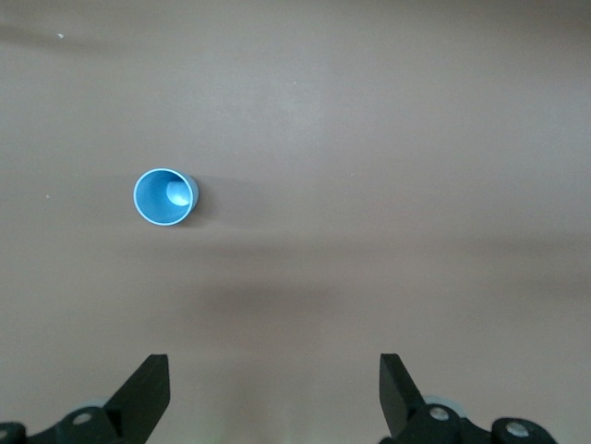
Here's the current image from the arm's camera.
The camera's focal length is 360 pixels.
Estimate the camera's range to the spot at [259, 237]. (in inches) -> 24.2 in
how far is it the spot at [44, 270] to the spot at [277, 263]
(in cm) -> 39.2 cm
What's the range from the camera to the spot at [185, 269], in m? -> 0.616 m
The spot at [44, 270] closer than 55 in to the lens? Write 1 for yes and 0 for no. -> 1
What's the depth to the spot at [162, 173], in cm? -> 51.6 cm
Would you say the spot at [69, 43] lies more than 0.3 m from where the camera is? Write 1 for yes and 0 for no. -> 1
